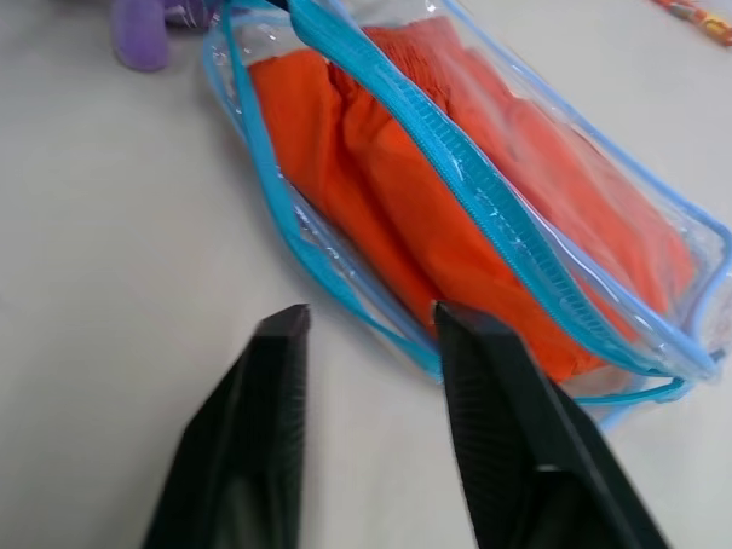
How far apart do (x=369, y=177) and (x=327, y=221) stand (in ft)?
0.074

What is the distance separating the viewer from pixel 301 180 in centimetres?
16.5

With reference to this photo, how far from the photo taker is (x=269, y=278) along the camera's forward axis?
0.541 ft

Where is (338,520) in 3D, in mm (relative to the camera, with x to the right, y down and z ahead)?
(-7, 64, 122)

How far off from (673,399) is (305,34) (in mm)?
175

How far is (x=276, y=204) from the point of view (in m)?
0.168

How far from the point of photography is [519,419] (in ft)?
0.204

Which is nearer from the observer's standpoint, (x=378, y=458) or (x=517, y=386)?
(x=517, y=386)

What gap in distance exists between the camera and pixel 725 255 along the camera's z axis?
0.233 m

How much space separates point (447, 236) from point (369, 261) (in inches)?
1.16

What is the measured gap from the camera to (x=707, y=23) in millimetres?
545

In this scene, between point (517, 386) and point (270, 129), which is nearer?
point (517, 386)

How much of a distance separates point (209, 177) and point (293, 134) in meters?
0.042

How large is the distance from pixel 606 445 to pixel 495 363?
17 millimetres

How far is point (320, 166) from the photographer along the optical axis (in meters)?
0.162

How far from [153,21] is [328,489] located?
20.2cm

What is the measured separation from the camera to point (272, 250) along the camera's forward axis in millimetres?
173

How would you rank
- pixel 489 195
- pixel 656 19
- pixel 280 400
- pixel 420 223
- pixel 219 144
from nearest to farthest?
pixel 280 400
pixel 489 195
pixel 420 223
pixel 219 144
pixel 656 19

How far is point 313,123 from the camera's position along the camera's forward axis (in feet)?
0.540

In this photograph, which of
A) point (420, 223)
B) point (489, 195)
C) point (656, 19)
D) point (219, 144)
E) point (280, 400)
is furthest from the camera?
point (656, 19)

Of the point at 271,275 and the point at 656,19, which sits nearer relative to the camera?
the point at 271,275

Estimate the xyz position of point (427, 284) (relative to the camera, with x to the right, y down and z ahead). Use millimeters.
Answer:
(20, 3, 157)

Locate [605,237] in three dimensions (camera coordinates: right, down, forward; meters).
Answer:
(0.096, -0.015, 0.193)
